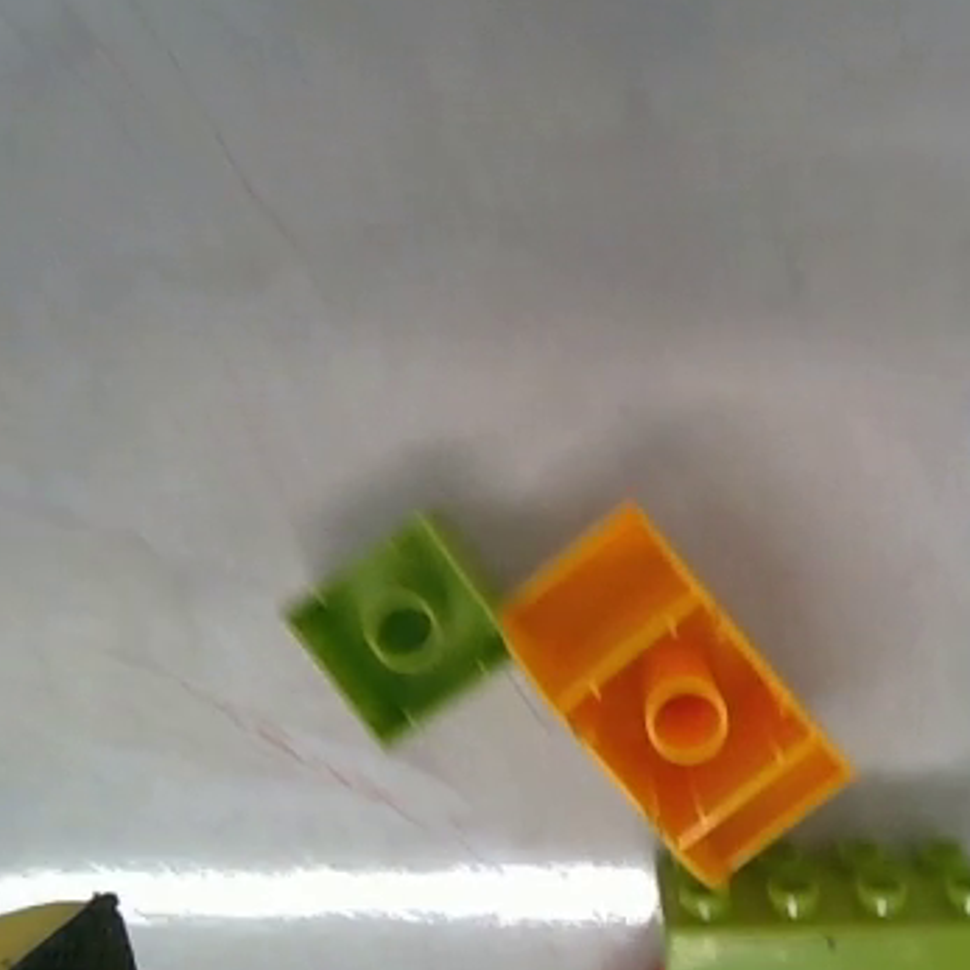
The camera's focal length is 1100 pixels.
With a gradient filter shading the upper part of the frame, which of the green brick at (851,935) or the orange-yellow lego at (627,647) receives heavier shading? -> the orange-yellow lego
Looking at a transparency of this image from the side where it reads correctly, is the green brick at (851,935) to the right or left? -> right
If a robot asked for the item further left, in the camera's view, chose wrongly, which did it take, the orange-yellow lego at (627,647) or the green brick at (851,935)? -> the green brick
